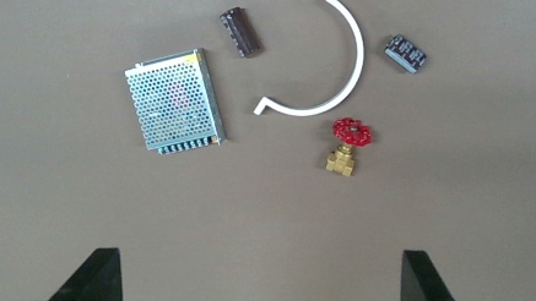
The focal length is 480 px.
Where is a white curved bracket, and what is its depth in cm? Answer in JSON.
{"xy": [266, 103], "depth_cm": 62.3}
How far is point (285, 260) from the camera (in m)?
0.68
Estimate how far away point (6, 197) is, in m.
0.70
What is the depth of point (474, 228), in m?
0.65
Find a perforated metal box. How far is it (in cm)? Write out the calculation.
Location: (171, 86)
Opposite edges: (163, 58), (187, 149)
Apparent size = √((187 - 163)² + (149 - 58)²) = 94 px
True size ≈ 12.5 cm
Depth = focal length · true size / apparent size = 480 · 12.5 / 94 = 63.8 cm
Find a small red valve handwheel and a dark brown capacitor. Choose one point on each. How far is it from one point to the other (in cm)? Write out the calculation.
Small red valve handwheel: at (351, 131), depth ≈ 61.2 cm
Dark brown capacitor: at (233, 18), depth ≈ 61.0 cm
Offset in the image plane ≈ 20.9 cm
Depth offset = 61.2 - 61.0 = 0.2 cm
Total distance = √(offset in the image plane² + depth offset²) = √(20.9² + 0.2²) = 20.9 cm
